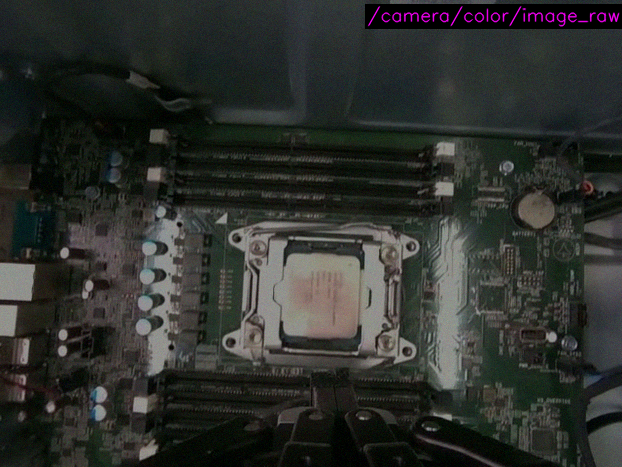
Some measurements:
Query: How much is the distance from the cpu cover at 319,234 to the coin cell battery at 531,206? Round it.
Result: Approximately 11cm.
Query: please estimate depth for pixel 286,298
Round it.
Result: That's 20cm.
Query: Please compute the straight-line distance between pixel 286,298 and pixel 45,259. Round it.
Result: Just about 13cm.
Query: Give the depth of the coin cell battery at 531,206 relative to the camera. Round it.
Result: Roughly 21cm.
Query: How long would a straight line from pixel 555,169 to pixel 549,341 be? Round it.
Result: I'd say 9cm.
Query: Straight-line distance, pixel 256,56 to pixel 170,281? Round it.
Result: Around 12cm.
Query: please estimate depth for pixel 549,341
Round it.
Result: 19cm, roughly.
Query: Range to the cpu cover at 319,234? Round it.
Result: I'd say 21cm.
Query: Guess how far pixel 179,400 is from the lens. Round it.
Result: Around 20cm.
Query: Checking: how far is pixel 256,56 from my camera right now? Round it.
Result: Close to 15cm.
